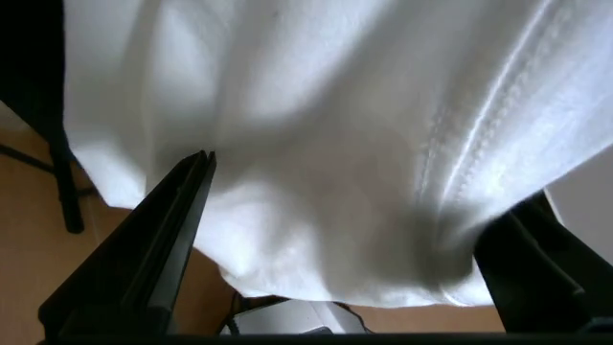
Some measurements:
> Tell me the distance between the camera and the surface at x=207, y=303. Use inches. Roughly is fine.
About 40 in.
> Could you estimate how far the surface at x=25, y=131 is from the camera? Use inches. Roughly is fine.
About 40 in.
> How much more distant than the surface at x=245, y=320 is the surface at x=406, y=322? Use inches. Roughly is fine.
About 12 in.
> Estimate how far from the lens the surface at x=35, y=284 is. Use inches. Roughly is fine.
About 37 in.
> What's the depth of the surface at x=81, y=254 in this frame? Use inches. Roughly is fine.
About 39 in.
